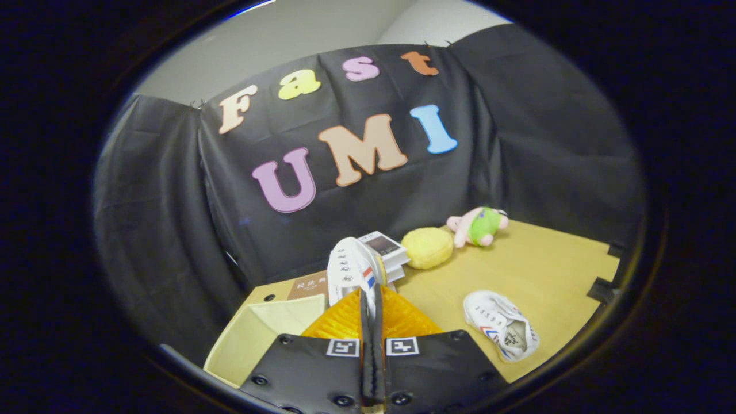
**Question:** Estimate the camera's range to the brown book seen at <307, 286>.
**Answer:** 59.3 cm

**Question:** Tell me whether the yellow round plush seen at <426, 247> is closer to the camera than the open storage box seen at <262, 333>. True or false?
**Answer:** false

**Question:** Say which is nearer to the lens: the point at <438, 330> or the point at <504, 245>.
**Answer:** the point at <438, 330>

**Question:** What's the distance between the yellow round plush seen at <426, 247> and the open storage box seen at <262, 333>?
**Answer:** 49.1 cm

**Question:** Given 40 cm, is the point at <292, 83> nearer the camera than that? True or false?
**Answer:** false

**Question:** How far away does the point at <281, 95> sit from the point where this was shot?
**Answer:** 72.8 cm

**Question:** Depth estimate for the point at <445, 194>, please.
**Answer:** 91.8 cm

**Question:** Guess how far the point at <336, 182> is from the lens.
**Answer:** 85.6 cm

